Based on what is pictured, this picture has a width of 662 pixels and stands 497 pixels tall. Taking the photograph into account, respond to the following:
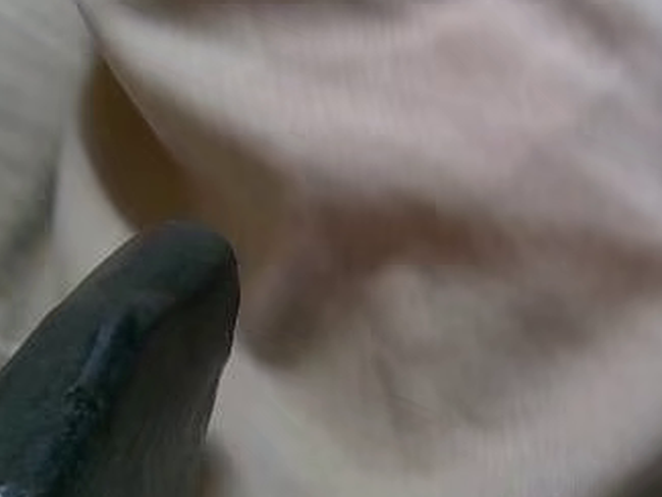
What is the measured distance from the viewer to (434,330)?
114 mm

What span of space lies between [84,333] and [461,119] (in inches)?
2.72

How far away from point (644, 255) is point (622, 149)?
1.9cm

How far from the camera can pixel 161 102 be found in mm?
136

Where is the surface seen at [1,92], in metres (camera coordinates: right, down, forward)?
(-0.073, -0.035, 0.194)

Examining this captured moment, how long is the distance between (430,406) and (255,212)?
4.1 centimetres

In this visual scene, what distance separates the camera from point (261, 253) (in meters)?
0.128

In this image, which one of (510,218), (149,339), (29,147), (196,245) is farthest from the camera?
(29,147)

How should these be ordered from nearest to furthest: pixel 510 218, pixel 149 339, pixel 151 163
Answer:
pixel 149 339 < pixel 510 218 < pixel 151 163

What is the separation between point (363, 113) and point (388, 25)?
1.6cm

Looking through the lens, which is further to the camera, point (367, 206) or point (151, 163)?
point (151, 163)

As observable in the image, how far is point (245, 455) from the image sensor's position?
11.7cm

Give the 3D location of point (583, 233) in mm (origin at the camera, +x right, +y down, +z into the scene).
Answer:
(36, -2, 115)

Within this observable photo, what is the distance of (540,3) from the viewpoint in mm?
132

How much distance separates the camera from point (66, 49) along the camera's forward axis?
0.671 feet

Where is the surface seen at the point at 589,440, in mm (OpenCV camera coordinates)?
(33, 25, 102)

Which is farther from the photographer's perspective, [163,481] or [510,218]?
[510,218]

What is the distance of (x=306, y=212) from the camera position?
12.4 cm

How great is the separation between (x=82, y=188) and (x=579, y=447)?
0.096 metres

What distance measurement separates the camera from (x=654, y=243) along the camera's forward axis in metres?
0.116

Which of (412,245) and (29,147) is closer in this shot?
(412,245)

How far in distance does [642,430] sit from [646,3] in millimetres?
79

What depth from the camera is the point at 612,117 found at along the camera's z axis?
0.126 metres
